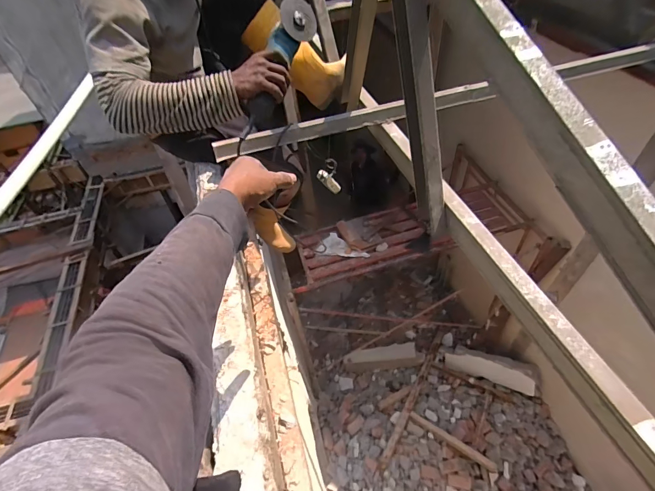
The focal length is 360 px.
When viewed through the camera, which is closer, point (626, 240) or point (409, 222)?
point (626, 240)

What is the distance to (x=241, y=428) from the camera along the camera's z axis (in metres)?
0.632

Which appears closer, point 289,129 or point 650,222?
point 650,222

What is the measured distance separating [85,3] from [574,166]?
91.7 centimetres

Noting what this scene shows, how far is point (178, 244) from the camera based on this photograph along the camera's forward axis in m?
0.336

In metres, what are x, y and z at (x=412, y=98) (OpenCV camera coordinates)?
(0.186, -0.320, 0.793)

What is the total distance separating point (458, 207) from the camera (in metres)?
0.852

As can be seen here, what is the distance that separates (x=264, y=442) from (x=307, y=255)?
1.892m

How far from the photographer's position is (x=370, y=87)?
1.193 meters

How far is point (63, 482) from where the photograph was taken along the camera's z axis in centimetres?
16.1

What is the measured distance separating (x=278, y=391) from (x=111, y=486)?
0.740 metres

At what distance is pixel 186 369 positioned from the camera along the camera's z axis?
265 mm

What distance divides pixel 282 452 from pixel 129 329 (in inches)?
25.41

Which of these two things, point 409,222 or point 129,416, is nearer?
point 129,416

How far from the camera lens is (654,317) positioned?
0.446 m

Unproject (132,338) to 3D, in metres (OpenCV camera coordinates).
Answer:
(-0.139, 0.066, 0.259)

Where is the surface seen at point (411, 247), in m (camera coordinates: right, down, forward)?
(0.582, 0.013, 2.522)

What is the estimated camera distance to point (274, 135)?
3.458 ft

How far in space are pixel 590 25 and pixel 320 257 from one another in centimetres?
189.0

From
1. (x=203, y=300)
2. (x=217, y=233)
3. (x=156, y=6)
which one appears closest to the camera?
(x=203, y=300)

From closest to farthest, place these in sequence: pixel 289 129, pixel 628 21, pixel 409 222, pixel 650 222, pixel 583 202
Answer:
pixel 650 222
pixel 583 202
pixel 289 129
pixel 628 21
pixel 409 222

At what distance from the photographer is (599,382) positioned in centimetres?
57.4

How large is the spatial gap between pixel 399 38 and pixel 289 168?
0.522 meters
